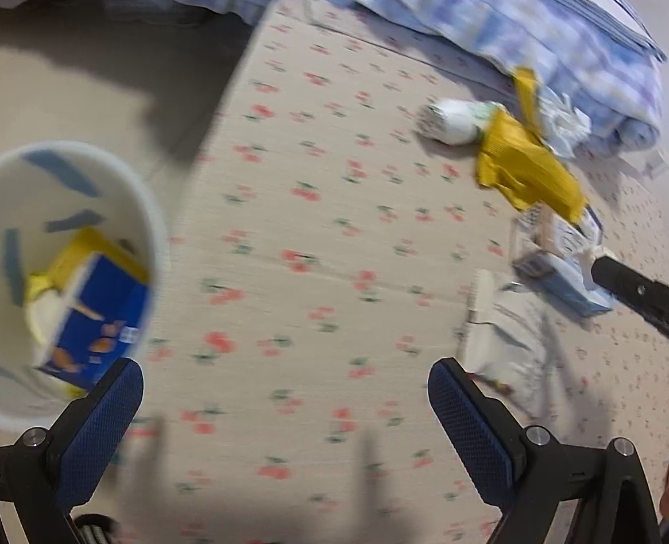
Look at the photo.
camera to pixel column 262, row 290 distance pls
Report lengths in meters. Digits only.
0.185

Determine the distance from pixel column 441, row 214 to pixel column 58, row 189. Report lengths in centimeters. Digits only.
29.0

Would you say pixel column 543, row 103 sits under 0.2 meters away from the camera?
Nope.

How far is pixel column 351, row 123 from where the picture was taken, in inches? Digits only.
9.8

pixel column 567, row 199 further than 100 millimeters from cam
Yep.

